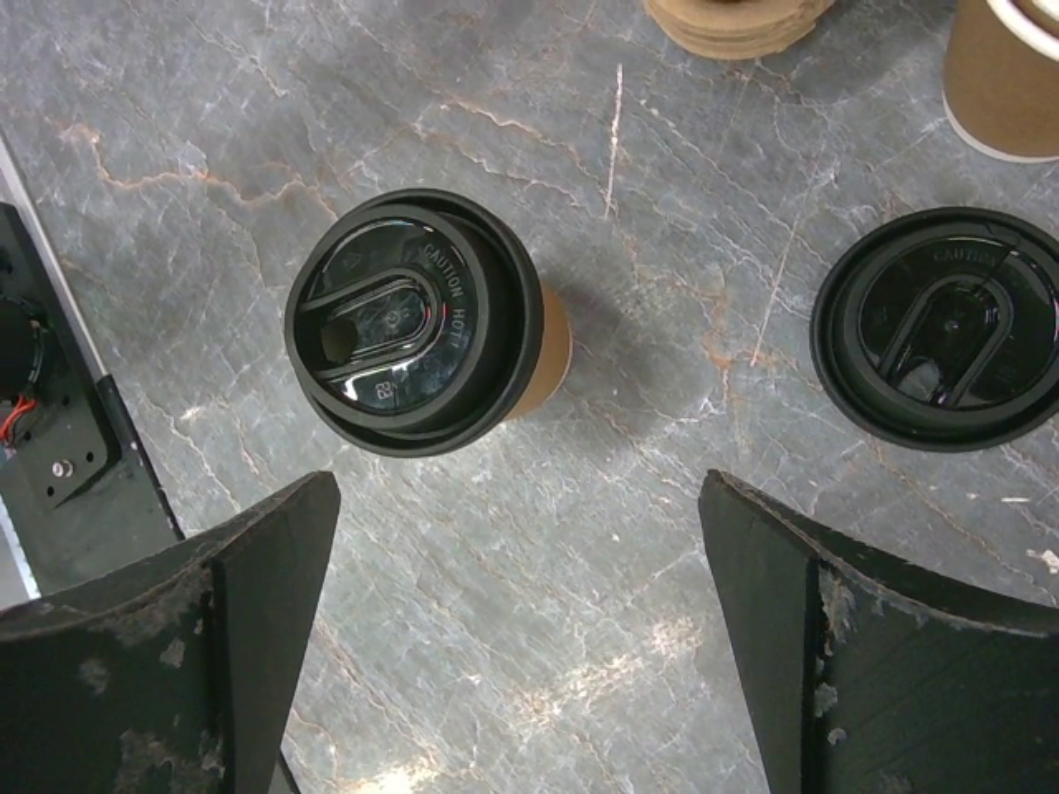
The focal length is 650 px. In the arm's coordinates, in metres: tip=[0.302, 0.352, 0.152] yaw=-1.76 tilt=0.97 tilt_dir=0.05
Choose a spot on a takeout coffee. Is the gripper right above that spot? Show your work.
Takeout coffee: pixel (414, 320)
Going straight down, the gripper lands at: (627, 466)
Gap right in the image ≈ -0.047 m
Gap up in the image ≈ 0.049 m
Image right, in the arm's axes = (cos(yaw), sin(yaw)) = (cos(-1.76), sin(-1.76)) = (-0.188, -0.982)
Image up, in the arm's axes = (-sin(yaw), cos(yaw)) = (0.982, -0.188)
Move = gap right · image right + gap up · image up = -0.047 · (-0.188, -0.982) + 0.049 · (0.982, -0.188) = (0.057, 0.037) m
New position = tip + move = (0.302, 0.352) + (0.057, 0.037) = (0.359, 0.389) m
Distance to move = √(0.057² + 0.037²) = 0.068 m
Lined up (within 0.02 m)? 0.068 ≥ 0.02, so no
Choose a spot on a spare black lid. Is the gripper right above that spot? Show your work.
Spare black lid: pixel (943, 326)
Going straight down, the gripper lands at: (627, 466)
Gap right in the image ≈ 0.117 m
Gap up in the image ≈ 0.050 m
Image right, in the arm's axes = (cos(yaw), sin(yaw)) = (cos(-1.76), sin(-1.76)) = (-0.188, -0.982)
Image up, in the arm's axes = (-sin(yaw), cos(yaw)) = (0.982, -0.188)
Move = gap right · image right + gap up · image up = 0.117 · (-0.188, -0.982) + 0.050 · (0.982, -0.188) = (0.027, -0.124) m
New position = tip + move = (0.302, 0.352) + (0.027, -0.124) = (0.329, 0.228) m
Distance to move = √(0.027² + (-0.124)²) = 0.127 m
Lined up (within 0.02 m)? 0.127 ≥ 0.02, so no
